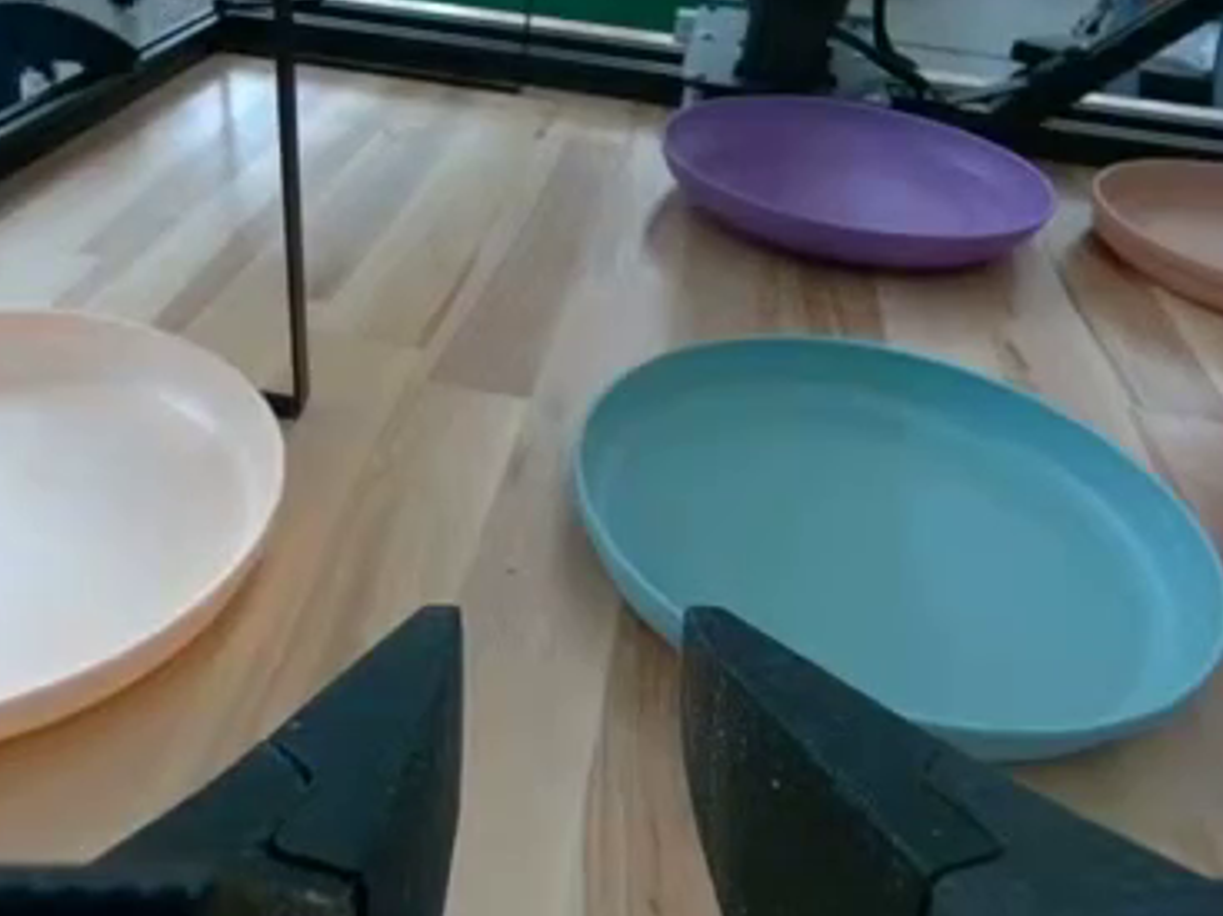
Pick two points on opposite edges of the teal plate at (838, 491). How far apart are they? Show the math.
True size: about 18.6 cm
Edges: (587, 417), (1219, 658)
Apparent size = sqrt((1219 - 587)^2 + (658 - 417)^2) = 676 px
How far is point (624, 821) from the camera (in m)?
0.242
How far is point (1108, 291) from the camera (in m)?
0.503
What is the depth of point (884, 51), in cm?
68.3
